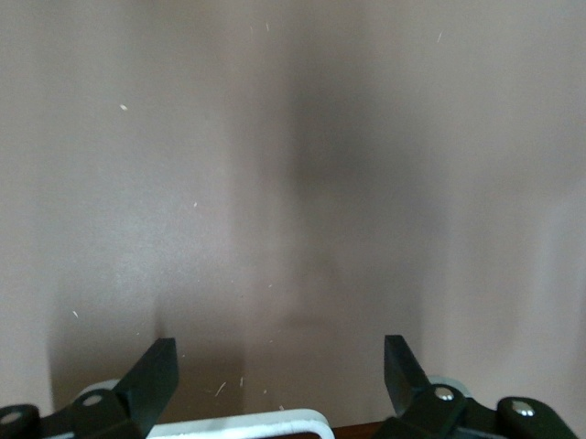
### The spot at pixel [135, 57] from the spot at pixel [109, 253], distance in cm? Reply in plain English.
The real-world distance between the spot at pixel [135, 57] and the spot at pixel [109, 253] is approximately 17.5 cm.

### So how far is the spot at pixel [428, 59] from the spot at pixel [160, 228] in cm? Reply in plain English.
In the real scene, the spot at pixel [428, 59] and the spot at pixel [160, 228] are separated by 30.5 cm, point to point.

### In this picture, how far from the camera is the spot at pixel [135, 57] in cm? Reply in plain English.
The spot at pixel [135, 57] is at a depth of 30.6 cm.

### What's the as-the-crow-flies distance from the spot at pixel [54, 181] to the spot at pixel [352, 267] in cm? Reply in plain English.
The actual distance between the spot at pixel [54, 181] and the spot at pixel [352, 267] is close to 28.3 cm.

### Check whether the distance from the camera to the spot at pixel [352, 267] exceeds 17 cm.
Yes

### Give me the range from the camera to the spot at pixel [428, 59]. Give it in cm. Reply in plain English.
From where the picture was taken, the spot at pixel [428, 59] is about 34.8 cm away.

### Depth to the spot at pixel [109, 253], please. Give it in cm. Reply in plain English.
The range from the camera to the spot at pixel [109, 253] is 31.7 cm.

### Need depth of the spot at pixel [160, 228] from the camera. Give it in cm. Reply in plain English.
The spot at pixel [160, 228] lies at roughly 32.3 cm from the camera.

